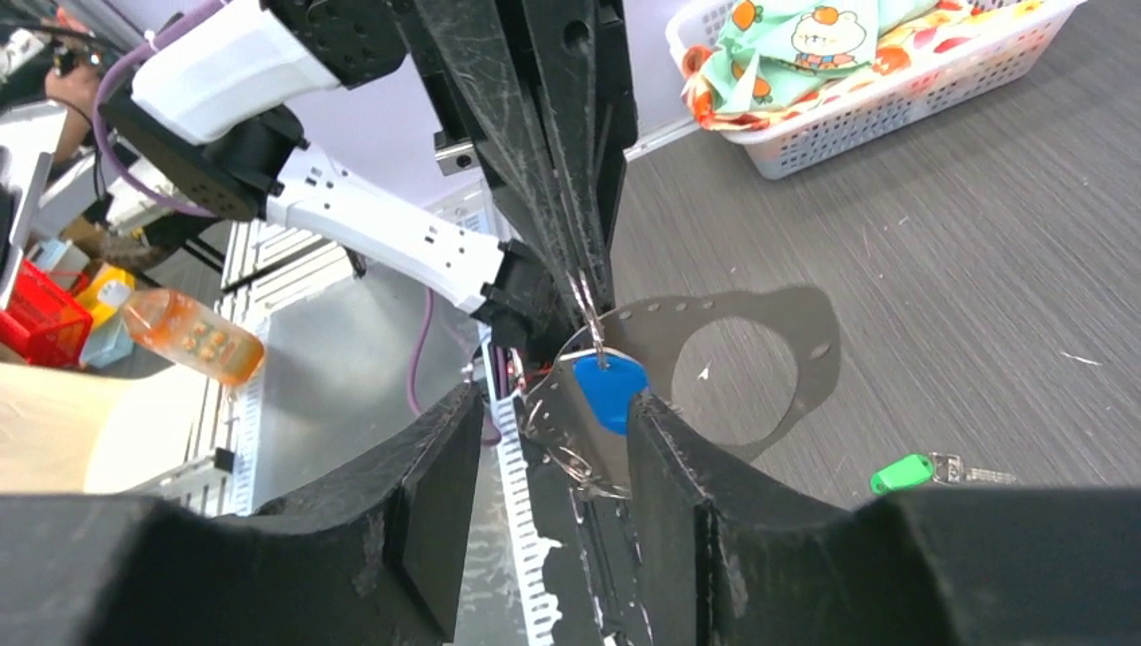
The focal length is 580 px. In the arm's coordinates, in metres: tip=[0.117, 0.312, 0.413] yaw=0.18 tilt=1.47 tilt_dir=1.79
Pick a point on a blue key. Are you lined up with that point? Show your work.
Blue key: pixel (615, 382)
Spot straight below the gripper: (738, 614)
Gap right in the image: about 0.008 m, ignoring height (the point only appears left of the landing spot because of the viewpoint)
Gap up in the image: about 0.019 m
Image right, in the arm's axes = (cos(yaw), sin(yaw)) = (cos(0.18), sin(0.18)) = (0.984, 0.179)
Image up, in the arm's axes = (-sin(yaw), cos(yaw)) = (-0.179, 0.984)
Move = gap right * image right + gap up * image up = 0.008 * (0.984, 0.179) + 0.019 * (-0.179, 0.984) = (0.004, 0.020) m
New position = tip + move = (0.117, 0.312) + (0.004, 0.020) = (0.121, 0.332) m
Distance to move = sqrt(0.004^2 + 0.020^2) = 0.02040 m
Lined up (within 0.02 m)? 0.02040 >= 0.02, so no
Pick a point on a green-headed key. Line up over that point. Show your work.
Green-headed key: pixel (904, 474)
Spot straight below the gripper: (738, 614)
Gap right in the image: about 0.146 m
Gap up in the image: about 0.091 m
Image right, in the arm's axes = (cos(yaw), sin(yaw)) = (cos(0.18), sin(0.18)) = (0.984, 0.179)
Image up, in the arm's axes = (-sin(yaw), cos(yaw)) = (-0.179, 0.984)
Move = gap right * image right + gap up * image up = 0.146 * (0.984, 0.179) + 0.091 * (-0.179, 0.984) = (0.127, 0.116) m
New position = tip + move = (0.117, 0.312) + (0.127, 0.116) = (0.244, 0.428) m
Distance to move = sqrt(0.127^2 + 0.116^2) = 0.172 m
Lined up to begin with (within 0.02 m)? 0.172 >= 0.02, so no
